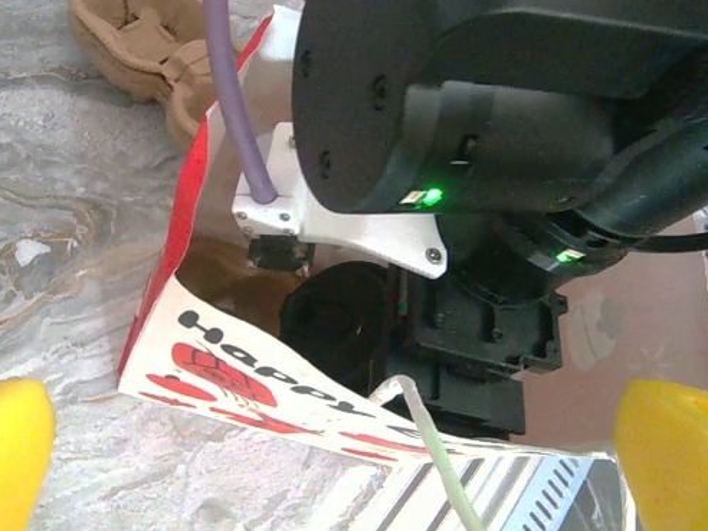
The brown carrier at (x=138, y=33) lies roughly 433 mm from the fingertips.
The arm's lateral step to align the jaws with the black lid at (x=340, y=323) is 5 mm to the right.
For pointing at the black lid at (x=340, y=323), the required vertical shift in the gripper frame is down.
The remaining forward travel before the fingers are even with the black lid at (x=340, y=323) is 209 mm.
